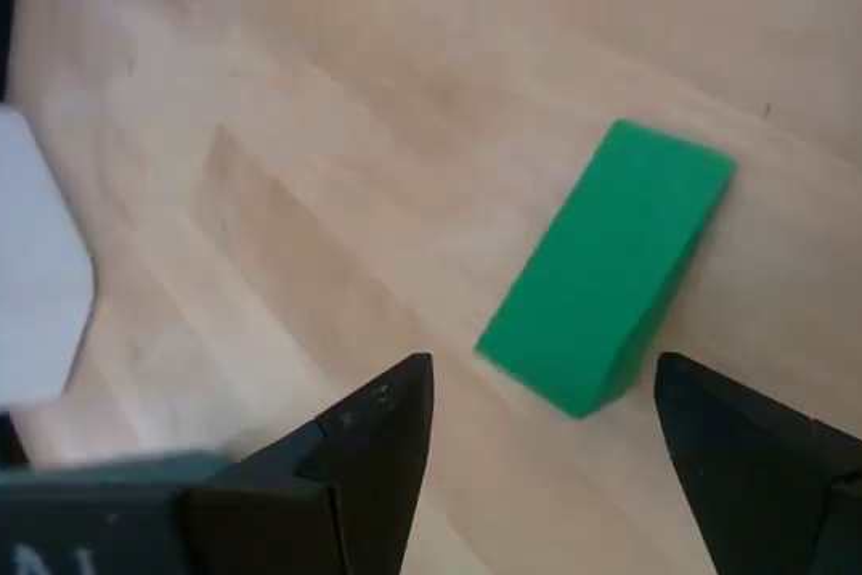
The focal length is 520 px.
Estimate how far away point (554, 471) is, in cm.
13.9
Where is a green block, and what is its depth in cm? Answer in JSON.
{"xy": [610, 286], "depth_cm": 11.1}
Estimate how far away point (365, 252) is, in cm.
17.9
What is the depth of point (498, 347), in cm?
11.8
